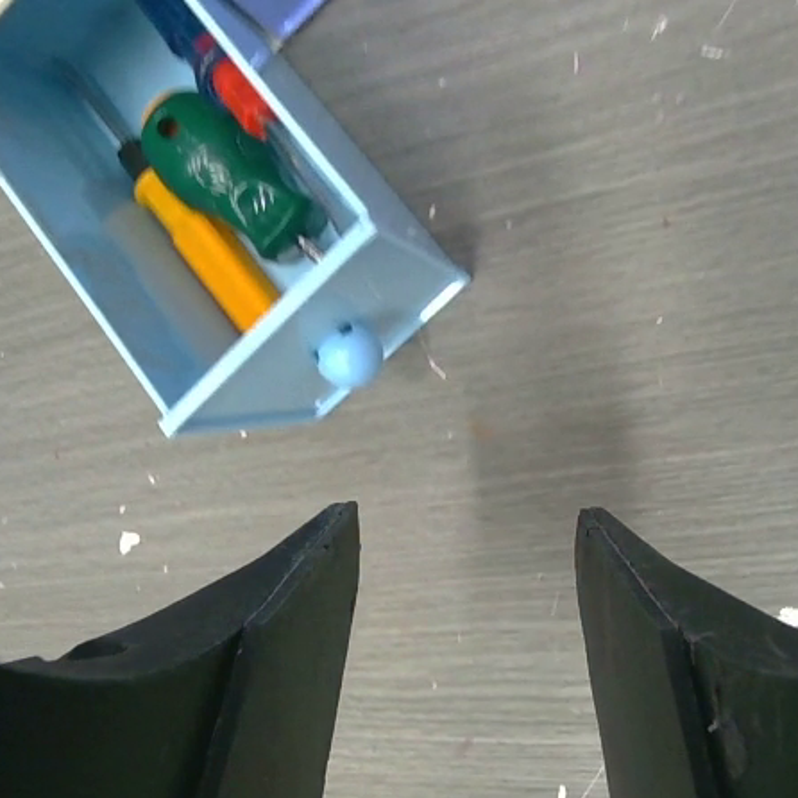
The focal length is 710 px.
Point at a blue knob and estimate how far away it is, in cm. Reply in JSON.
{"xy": [351, 356], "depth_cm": 19.3}
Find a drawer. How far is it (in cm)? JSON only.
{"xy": [380, 281], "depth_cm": 18.2}
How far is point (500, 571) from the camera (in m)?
0.228
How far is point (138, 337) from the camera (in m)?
0.186
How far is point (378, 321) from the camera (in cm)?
20.5
